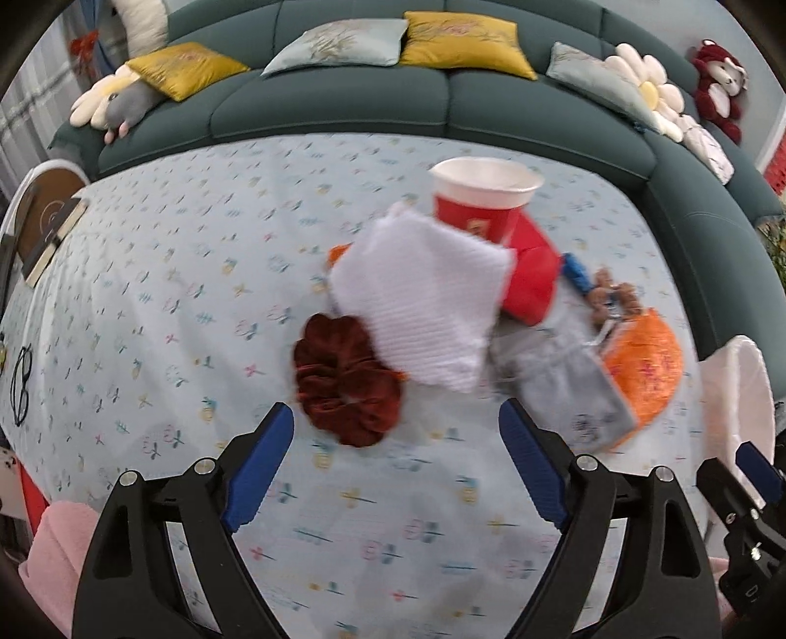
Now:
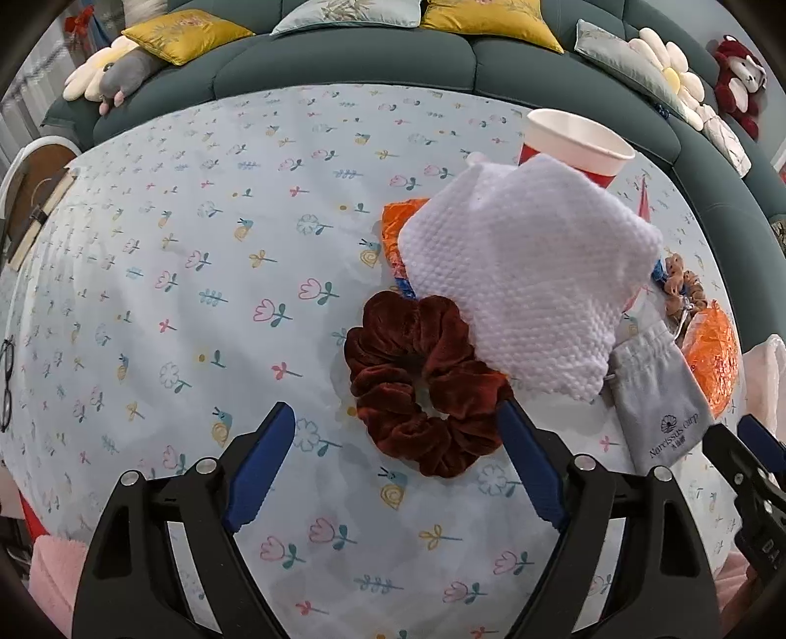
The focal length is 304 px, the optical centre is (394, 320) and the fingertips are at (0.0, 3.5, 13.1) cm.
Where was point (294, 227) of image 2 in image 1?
[266, 266]
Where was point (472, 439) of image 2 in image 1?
[373, 419]
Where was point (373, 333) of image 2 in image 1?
[308, 342]
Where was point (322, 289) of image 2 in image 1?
[284, 312]
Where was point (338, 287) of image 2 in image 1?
[295, 311]
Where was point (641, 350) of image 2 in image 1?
[549, 356]
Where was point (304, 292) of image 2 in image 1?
[271, 315]
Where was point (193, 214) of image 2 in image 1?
[192, 253]
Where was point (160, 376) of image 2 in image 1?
[165, 375]
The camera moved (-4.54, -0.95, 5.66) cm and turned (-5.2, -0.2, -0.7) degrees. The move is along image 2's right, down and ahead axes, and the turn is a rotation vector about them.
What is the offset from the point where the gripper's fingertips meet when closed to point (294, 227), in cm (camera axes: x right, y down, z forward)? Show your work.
Match in image 1: (266, 266)
Lens distortion: too large to triangulate
Depth by eye ≈ 19.3 cm
Right of the camera ≈ -6.8 cm
Down from the camera ≈ -6.3 cm
From the fingertips = (right, down, depth) - fingertips = (-6.8, -6.3, 19.3) - (0.0, 3.5, 13.1) = (-6.8, -9.8, 6.2) cm
Between the fingers? no
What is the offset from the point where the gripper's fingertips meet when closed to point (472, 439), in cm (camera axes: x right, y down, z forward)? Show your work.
Match in image 1: (373, 419)
Lens distortion: too large to triangulate
Depth by eye ≈ 12.0 cm
Right of the camera ≈ 3.4 cm
Down from the camera ≈ 5.1 cm
From the fingertips = (right, down, depth) - fingertips = (3.4, 5.1, 12.0) - (0.0, 3.5, 13.1) = (3.4, 1.6, -1.1) cm
Between the fingers? maybe
